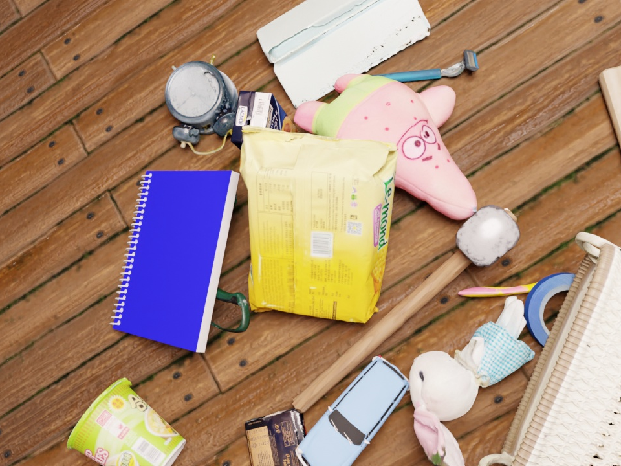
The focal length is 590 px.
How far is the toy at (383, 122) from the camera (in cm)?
68.6
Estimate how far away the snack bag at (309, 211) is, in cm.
64.1
